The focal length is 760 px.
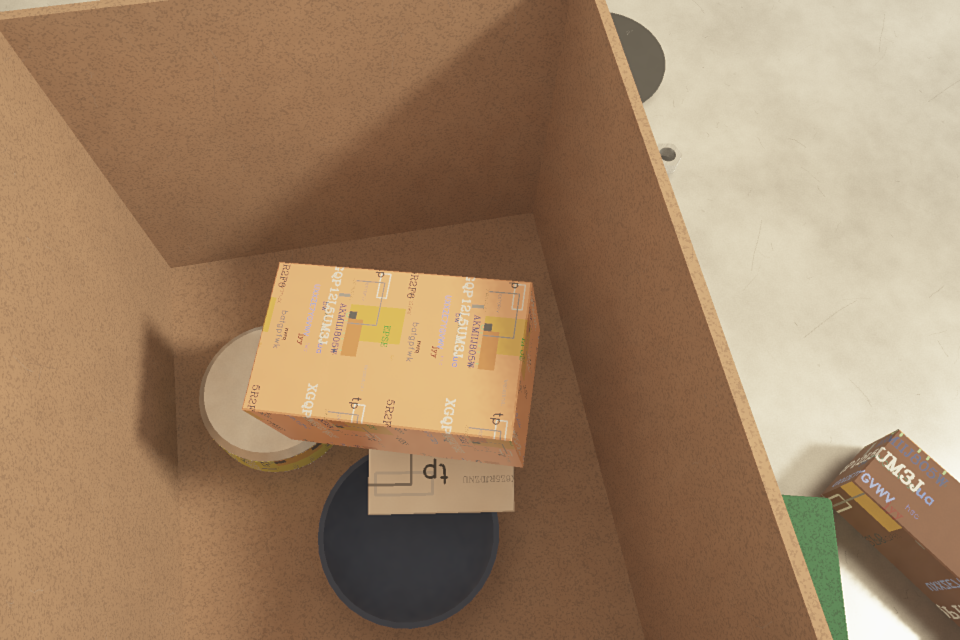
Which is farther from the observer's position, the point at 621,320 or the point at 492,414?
the point at 621,320

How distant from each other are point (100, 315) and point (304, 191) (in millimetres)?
141

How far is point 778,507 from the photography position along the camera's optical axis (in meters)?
0.24

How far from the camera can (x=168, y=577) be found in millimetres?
410

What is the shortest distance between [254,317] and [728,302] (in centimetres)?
31.9

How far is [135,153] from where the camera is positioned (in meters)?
0.40

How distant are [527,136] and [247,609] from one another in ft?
1.04

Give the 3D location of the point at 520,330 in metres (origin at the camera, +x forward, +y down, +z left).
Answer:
(0.335, 0.005, -0.018)

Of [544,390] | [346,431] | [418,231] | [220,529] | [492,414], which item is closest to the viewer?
[492,414]

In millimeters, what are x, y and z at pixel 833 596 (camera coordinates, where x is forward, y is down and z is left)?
(405, 147, -188)

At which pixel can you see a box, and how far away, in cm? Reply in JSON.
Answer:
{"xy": [398, 362], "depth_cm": 33.7}

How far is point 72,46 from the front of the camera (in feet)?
1.09

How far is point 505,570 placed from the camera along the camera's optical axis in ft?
1.44

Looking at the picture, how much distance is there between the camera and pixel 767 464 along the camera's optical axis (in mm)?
248

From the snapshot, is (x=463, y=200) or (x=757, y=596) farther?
(x=463, y=200)

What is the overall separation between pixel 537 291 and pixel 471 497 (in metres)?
0.17

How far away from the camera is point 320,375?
1.113ft

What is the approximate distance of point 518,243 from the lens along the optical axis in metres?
0.53
